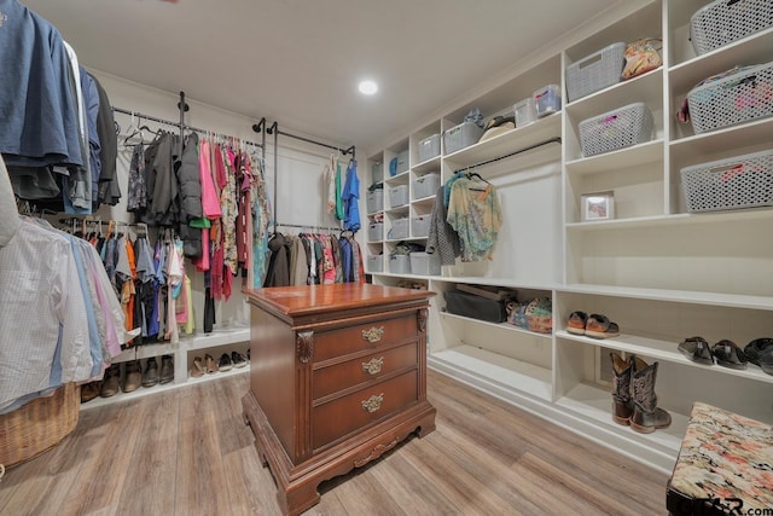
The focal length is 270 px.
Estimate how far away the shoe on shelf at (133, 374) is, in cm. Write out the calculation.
Edges: (136, 360), (130, 392)
Physical size ≈ 23.3 cm
Size in pixels = √((136 − 130)² + (392 − 360)²) = 33 px
Depth = focal length × physical size / size in pixels = 270 × 23.3 / 33 = 190.6 cm
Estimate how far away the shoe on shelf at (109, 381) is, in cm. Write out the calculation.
Edges: (111, 365), (110, 397)
Physical size ≈ 22.0 cm
Size in pixels = √((111 − 110)² + (397 − 365)²) = 32 px
Depth = focal length × physical size / size in pixels = 270 × 22.0 / 32 = 185.6 cm
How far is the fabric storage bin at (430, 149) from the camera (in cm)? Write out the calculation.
Edges: (439, 134), (419, 160)
Physical size ≈ 32.1 cm
Size in pixels = √((439 − 419)² + (160 − 134)²) = 33 px
Depth = focal length × physical size / size in pixels = 270 × 32.1 / 33 = 262.6 cm
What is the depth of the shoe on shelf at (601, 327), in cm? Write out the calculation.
Edges: (584, 327), (619, 327)
Physical size ≈ 19.1 cm
Size in pixels = 619 − 584 = 35 px
Depth = focal length × physical size / size in pixels = 270 × 19.1 / 35 = 147.3 cm
